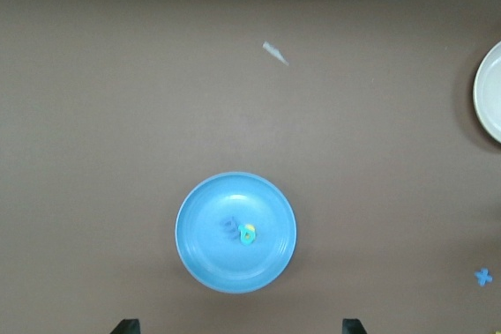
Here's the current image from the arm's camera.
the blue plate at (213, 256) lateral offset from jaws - left by 3.0 in
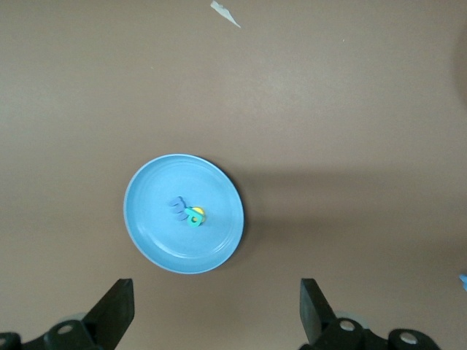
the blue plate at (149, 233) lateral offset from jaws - left by 5.3 in
